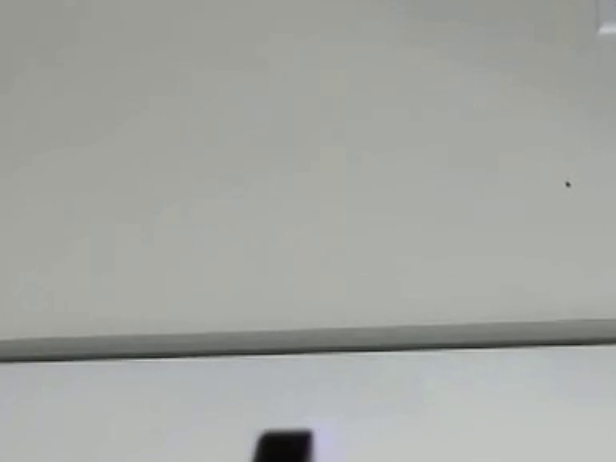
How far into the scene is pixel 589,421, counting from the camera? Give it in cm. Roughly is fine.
~119 cm
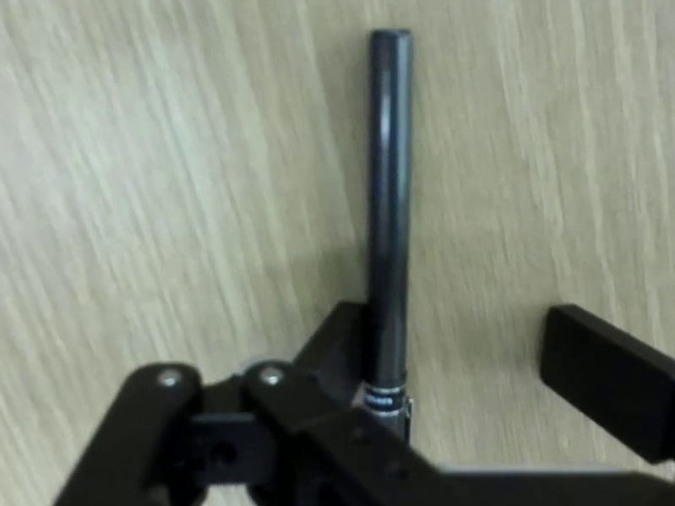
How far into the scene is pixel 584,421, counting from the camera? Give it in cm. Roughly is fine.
~17 cm
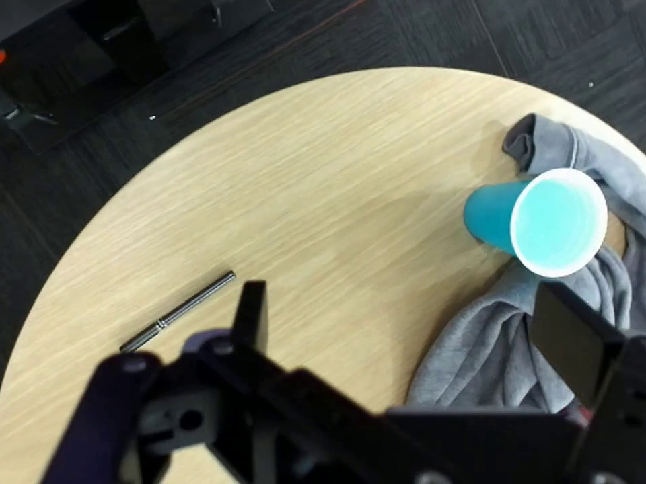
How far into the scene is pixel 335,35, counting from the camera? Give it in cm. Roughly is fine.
~119 cm
